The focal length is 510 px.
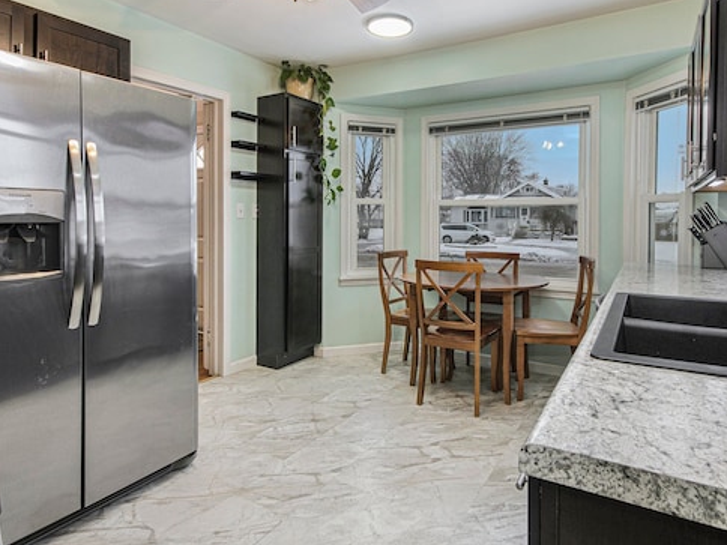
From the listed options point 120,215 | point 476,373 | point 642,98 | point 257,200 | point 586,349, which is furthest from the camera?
point 257,200

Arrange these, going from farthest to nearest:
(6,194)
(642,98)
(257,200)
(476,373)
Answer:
(257,200) > (642,98) > (476,373) > (6,194)

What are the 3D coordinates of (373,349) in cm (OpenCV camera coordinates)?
(10, 72, 476)

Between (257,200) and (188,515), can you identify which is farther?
(257,200)

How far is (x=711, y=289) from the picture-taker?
199 centimetres

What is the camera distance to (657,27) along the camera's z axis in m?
3.10

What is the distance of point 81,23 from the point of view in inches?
117

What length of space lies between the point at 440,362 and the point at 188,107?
259cm

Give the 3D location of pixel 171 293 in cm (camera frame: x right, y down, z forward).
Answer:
(-85, 9, 231)

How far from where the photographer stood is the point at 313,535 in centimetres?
194

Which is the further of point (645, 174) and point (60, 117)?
point (645, 174)

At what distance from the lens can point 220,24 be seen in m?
3.52

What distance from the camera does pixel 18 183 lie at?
70.1 inches

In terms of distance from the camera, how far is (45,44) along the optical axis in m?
2.59

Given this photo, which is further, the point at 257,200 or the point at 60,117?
the point at 257,200

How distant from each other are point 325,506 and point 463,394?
5.40 ft

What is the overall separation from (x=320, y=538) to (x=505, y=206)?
10.6 ft

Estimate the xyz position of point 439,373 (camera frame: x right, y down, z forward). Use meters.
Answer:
(0.62, 0.82, 4.11)

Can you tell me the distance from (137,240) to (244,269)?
2062 mm

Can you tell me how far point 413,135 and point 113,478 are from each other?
3.63 m

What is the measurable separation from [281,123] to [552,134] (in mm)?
2182

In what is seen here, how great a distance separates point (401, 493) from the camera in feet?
7.35

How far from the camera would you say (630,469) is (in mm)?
521
